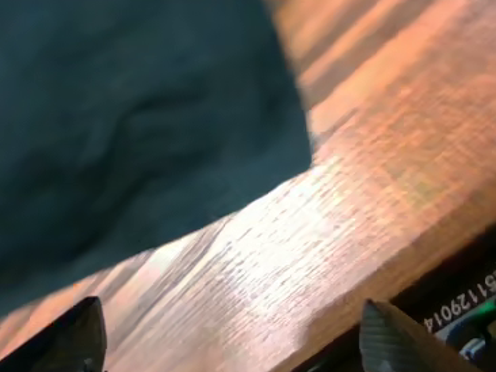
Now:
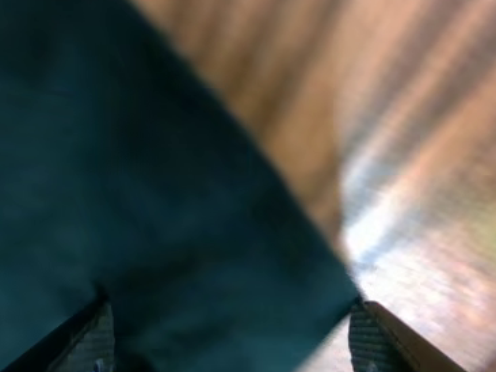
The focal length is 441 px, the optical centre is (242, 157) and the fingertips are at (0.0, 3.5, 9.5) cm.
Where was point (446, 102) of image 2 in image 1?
[388, 27]
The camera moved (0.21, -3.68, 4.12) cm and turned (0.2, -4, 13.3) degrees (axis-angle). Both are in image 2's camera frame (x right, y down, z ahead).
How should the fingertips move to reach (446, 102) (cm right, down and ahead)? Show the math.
Same point in image 1: (388, 27)
Lens distortion: small
With the camera's turn undone = (388, 27) rotated by (-0.2, 4, -13.3) degrees = (388, -9)
Parallax in y = -9 - 102 = -111 px
Pixels from centre = -9 - 157 = -166 px
Depth = (focal length * move down - pixels from centre * move ahead) / parallax = (441 * (-3.68) - (-166) * 4.12) / (-111) = (-1622.88 - (-683.92)) / (-111) = -938.96 / (-111) = 8.5 cm
Right of the camera = (x - centre x) * depth / focal length = (446 - 242) * 8.5 / 441 = 3.9 cm
Down from the camera = (y - centre y) * depth / focal length = (102 - 157) * 8.5 / 441 = -1.1 cm
Offset = (right, down, depth) - fingertips = (3.9, -1.1, 8.5) - (0.0, 3.5, 9.5) = (3.9, -4.6, -1.0) cm
Is that point where the fingertips would close? no
